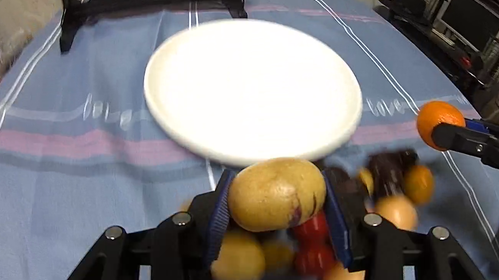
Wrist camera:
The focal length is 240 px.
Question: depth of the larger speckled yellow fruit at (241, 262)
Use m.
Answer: It's about 0.127 m away.

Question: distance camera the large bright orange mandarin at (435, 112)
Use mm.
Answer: The camera is 153 mm from the large bright orange mandarin at (435, 112).

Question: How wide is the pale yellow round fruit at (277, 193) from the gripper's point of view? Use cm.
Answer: I'd say 4.3 cm.

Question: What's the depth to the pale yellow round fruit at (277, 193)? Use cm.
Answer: 8.8 cm, roughly.

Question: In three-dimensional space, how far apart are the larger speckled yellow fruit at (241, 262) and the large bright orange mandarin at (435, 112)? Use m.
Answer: Estimated: 0.176 m.

